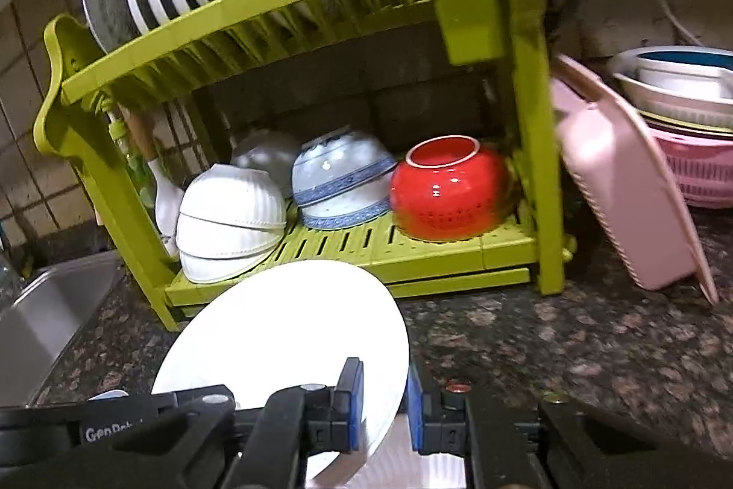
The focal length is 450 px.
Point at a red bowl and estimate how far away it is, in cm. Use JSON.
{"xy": [450, 186], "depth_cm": 36.8}
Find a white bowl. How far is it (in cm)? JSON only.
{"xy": [229, 194], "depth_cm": 41.5}
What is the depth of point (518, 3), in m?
0.221
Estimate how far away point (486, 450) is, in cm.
7.0
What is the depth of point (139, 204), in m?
0.420
